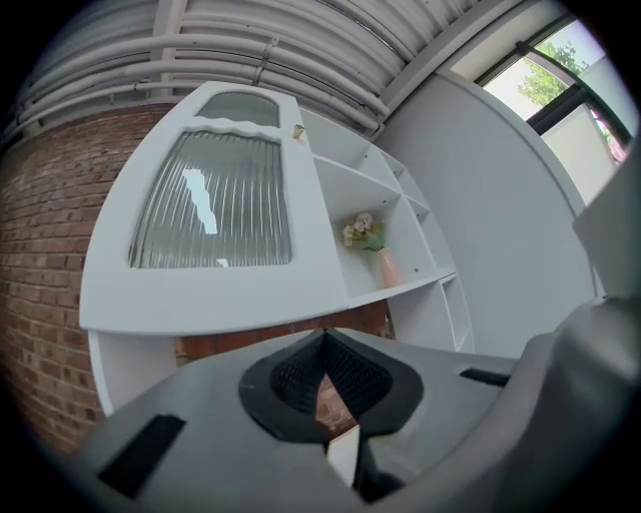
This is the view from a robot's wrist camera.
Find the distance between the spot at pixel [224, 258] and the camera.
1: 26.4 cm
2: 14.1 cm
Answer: 2
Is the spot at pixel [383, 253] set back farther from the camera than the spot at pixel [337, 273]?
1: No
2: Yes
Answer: 2
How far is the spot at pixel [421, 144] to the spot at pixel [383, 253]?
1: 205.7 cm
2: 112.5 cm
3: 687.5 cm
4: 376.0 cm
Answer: 2
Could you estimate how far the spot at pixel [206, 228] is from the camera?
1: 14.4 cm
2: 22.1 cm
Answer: 1
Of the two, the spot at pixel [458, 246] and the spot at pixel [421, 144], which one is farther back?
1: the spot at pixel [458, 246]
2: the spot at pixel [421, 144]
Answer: 2
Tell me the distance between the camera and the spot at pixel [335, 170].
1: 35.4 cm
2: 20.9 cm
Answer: 1
